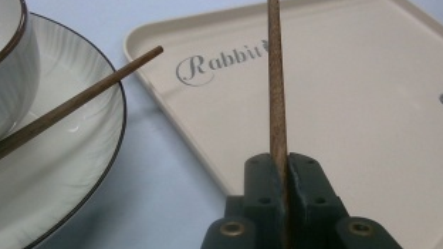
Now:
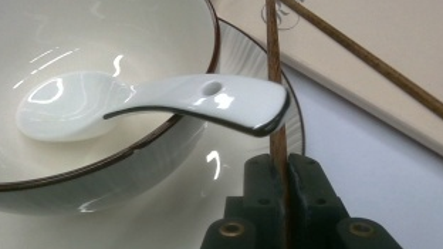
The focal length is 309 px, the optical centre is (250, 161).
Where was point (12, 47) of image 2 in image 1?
out of view
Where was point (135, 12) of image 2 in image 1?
out of view
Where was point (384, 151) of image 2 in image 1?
hidden
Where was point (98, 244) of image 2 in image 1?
out of view
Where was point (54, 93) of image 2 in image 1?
out of view
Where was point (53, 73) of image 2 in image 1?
out of view
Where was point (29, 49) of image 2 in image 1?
out of view
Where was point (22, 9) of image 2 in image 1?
out of view
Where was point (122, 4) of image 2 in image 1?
out of view
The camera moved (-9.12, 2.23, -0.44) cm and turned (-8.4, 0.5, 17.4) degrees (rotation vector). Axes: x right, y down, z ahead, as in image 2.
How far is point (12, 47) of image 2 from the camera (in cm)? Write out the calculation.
Same point in image 1: out of view, so can't triangulate
Estimated depth ≈ 13.5 cm
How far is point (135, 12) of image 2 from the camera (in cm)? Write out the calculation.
Same point in image 1: out of view, so can't triangulate
Estimated depth ≈ 14.1 cm
